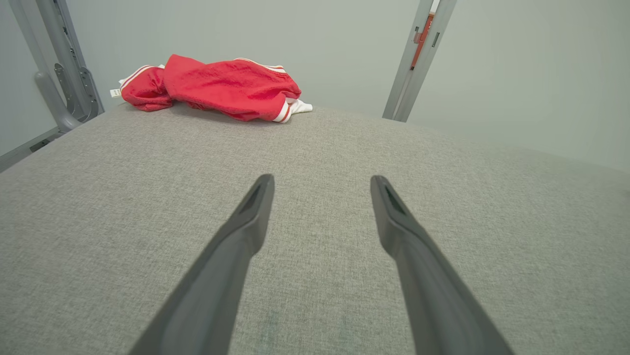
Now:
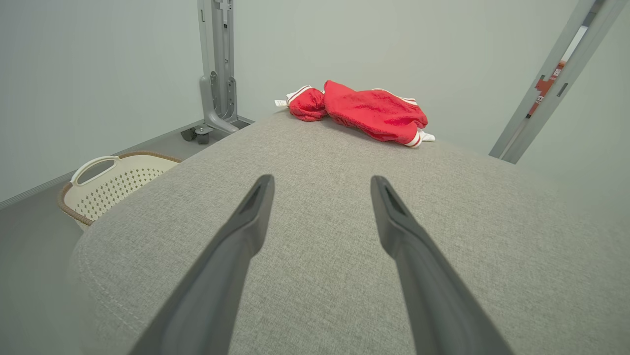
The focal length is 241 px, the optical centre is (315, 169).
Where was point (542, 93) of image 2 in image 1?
[420, 45]
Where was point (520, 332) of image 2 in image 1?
[381, 331]
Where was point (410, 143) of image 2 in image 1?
[277, 118]
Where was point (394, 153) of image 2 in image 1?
[259, 133]
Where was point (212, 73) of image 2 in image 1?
[57, 66]
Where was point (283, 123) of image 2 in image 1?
[115, 119]
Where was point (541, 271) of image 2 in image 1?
hidden
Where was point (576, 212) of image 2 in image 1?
[448, 161]
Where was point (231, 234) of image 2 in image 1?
on the gripper
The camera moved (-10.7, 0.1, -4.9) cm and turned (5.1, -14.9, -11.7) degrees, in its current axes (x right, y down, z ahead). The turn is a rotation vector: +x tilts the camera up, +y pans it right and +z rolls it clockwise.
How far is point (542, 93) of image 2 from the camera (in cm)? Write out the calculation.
Same point in image 1: (420, 45)
Lens distortion: too large to triangulate
Depth: about 60.4 cm
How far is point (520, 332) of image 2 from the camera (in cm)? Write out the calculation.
Same point in image 1: (381, 331)
Lens distortion: too large to triangulate
Depth: about 18.3 cm
